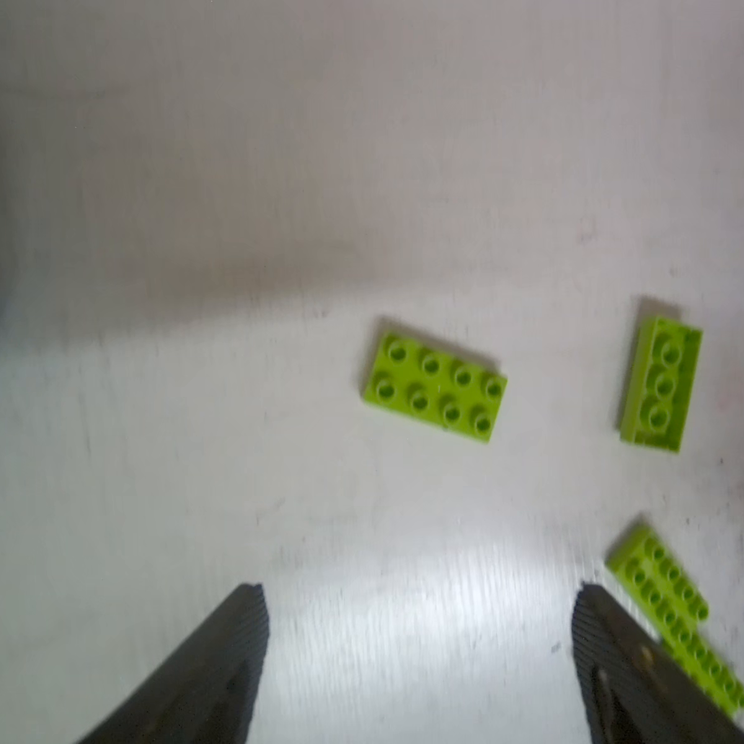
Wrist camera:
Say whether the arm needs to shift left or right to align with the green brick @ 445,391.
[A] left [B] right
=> [B]
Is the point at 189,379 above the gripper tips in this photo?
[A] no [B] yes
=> [B]
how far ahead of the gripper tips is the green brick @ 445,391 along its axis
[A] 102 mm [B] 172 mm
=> [A]
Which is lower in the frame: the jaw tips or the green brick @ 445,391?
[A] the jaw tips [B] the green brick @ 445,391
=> [A]
